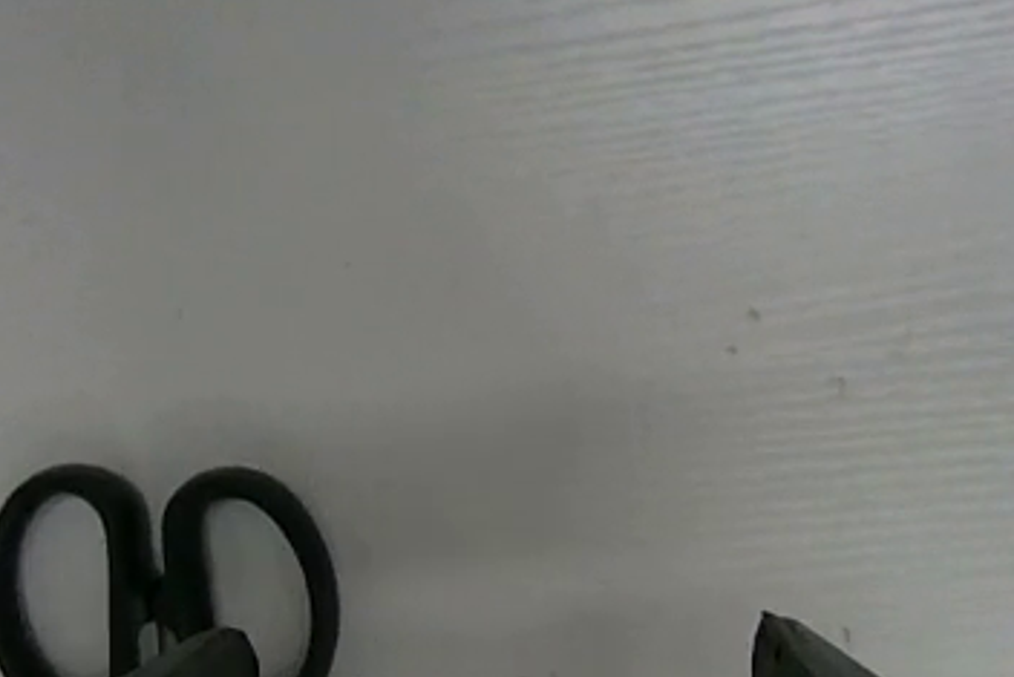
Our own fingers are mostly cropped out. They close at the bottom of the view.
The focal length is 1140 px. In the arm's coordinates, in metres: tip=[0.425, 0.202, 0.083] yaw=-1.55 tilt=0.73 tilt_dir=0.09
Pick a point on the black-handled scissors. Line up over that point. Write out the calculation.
Black-handled scissors: pixel (174, 600)
Spot straight below the gripper: (533, 565)
Error right in the image ≈ -0.063 m
Error up in the image ≈ -0.006 m
Image right, in the arm's axes = (cos(yaw), sin(yaw)) = (cos(-1.55), sin(-1.55)) = (0.021, -1.000)
Image up, in the arm's axes = (-sin(yaw), cos(yaw)) = (1.000, 0.021)
Move = error right × image right + error up × image up = -0.063 × (0.021, -1.000) + (-0.006) × (1.000, 0.021) = (-0.007, 0.063) m
Target = tip + move = (0.425, 0.202) + (-0.007, 0.063) = (0.418, 0.265) m
Distance to move = √((-0.007)² + 0.063²) = 0.063 m
Lined up before the move (within 0.02 m)? 0.063 ≥ 0.02, so no
